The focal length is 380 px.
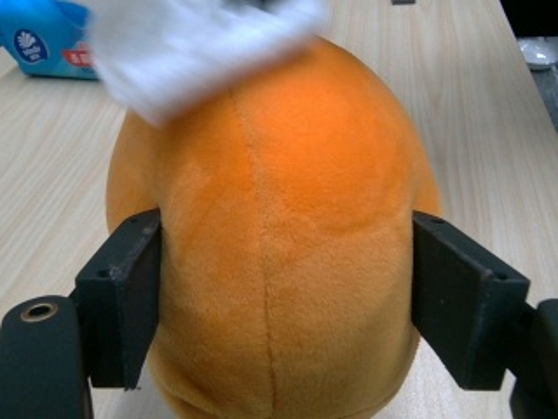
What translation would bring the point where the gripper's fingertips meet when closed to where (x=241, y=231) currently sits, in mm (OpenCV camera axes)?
(-7, -3, -40)

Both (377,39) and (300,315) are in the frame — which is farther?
(377,39)

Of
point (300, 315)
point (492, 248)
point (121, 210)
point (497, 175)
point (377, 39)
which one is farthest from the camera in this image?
point (377, 39)

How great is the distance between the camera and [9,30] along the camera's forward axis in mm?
292

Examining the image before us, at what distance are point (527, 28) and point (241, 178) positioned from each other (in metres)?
1.485

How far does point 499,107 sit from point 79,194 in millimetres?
280

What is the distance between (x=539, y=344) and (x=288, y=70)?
6.8 cm

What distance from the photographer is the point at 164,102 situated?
8.8 cm

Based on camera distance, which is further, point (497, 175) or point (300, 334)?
point (497, 175)

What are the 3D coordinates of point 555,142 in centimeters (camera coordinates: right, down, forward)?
(16.4, -4.0, 23.9)

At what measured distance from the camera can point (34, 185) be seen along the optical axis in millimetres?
238

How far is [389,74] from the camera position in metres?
0.295

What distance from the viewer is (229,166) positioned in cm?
7.5

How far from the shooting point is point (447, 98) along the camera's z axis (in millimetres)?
272

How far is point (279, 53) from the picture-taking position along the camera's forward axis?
0.262ft

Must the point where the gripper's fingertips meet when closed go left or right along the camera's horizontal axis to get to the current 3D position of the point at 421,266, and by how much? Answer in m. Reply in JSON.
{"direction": "right", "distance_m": 0.032}

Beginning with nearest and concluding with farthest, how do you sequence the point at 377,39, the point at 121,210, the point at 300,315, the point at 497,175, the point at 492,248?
the point at 300,315, the point at 121,210, the point at 492,248, the point at 497,175, the point at 377,39

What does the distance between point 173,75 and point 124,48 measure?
0.013 meters

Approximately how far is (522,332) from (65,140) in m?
0.290

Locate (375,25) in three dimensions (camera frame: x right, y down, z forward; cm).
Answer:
(8.6, -16.5, 34.7)

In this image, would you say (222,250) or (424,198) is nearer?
(222,250)

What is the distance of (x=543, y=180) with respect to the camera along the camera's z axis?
220 millimetres

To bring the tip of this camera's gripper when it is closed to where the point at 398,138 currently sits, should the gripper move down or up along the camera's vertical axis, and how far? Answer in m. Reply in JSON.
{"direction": "up", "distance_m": 0.024}

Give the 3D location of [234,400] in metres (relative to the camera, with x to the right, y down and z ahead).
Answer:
(-0.009, 0.040, 0.078)

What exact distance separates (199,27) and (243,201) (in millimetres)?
44

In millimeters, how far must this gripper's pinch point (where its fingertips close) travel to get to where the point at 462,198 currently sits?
141

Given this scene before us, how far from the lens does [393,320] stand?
0.084 m
